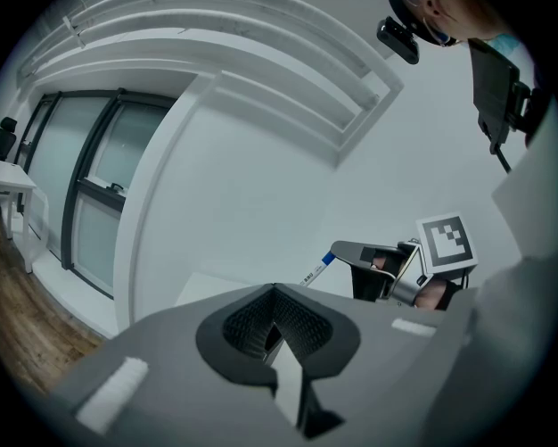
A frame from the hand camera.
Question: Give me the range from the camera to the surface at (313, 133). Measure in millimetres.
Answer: 750

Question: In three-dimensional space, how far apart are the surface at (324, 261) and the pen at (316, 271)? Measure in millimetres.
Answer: 22

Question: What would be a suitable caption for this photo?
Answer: A fisheye view from a gripper in a white room shows another gripper with a black-and-white marker.

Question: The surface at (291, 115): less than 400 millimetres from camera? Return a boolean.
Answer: False

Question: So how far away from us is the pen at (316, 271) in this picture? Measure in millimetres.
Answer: 216

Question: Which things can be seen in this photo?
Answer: Gripper jaws, a blue-tipped pen, a second gripper with a square marker, windows, a white table, a wooden floor

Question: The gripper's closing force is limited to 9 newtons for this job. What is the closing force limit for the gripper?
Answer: The gripper's closing force is limited to 9 newtons.

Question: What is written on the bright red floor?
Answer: The floor is brown wood-look, not red.

